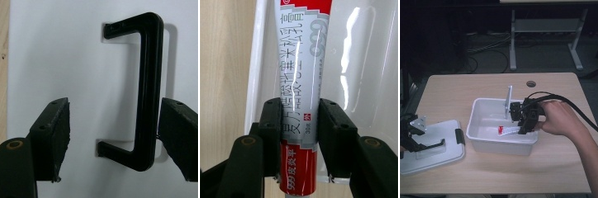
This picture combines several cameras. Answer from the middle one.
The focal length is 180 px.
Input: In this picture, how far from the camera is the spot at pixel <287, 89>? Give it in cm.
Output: Close to 8.9 cm.
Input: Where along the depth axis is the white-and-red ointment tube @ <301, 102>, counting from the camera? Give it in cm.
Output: Maybe 8.9 cm.
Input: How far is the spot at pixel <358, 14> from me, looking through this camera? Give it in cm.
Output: 25.1 cm.
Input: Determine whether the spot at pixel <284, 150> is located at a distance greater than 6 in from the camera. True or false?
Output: false
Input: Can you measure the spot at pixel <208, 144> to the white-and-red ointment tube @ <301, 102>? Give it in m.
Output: Roughly 0.220 m in a straight line.
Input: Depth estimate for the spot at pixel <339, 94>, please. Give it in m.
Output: Around 0.264 m.
